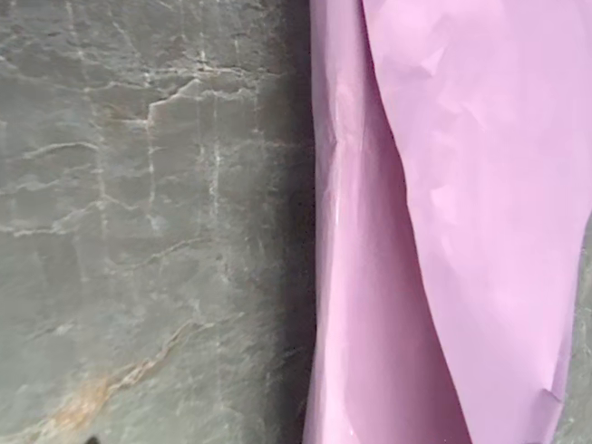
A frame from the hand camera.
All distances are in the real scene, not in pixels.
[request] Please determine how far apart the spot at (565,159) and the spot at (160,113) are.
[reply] About 149 millimeters, straight-line.
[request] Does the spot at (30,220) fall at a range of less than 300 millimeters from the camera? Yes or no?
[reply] yes
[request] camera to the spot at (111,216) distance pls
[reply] 162 millimeters from the camera.
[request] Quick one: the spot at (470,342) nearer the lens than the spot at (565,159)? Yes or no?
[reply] yes
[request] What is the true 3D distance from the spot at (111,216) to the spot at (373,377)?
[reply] It comes to 89 millimeters.
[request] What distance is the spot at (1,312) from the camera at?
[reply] 148 millimeters.
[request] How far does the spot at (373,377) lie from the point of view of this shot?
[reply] I'd estimate 190 millimeters.
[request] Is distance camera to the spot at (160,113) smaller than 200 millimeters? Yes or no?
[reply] yes
